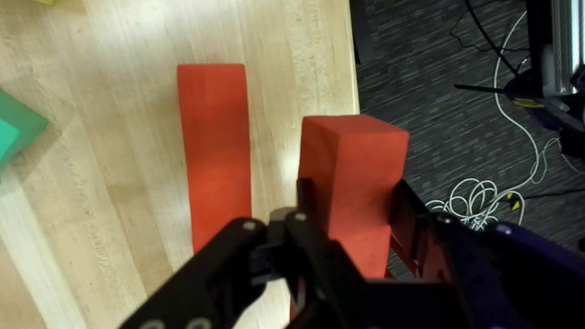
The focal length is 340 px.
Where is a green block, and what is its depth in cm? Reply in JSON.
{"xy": [20, 128], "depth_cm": 19.6}
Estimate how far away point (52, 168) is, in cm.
23.9
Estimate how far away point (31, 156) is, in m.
0.233
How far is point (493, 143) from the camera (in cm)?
155.9
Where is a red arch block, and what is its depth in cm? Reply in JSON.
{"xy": [217, 146], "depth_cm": 18.5}
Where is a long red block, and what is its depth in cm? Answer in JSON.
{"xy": [365, 174], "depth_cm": 15.0}
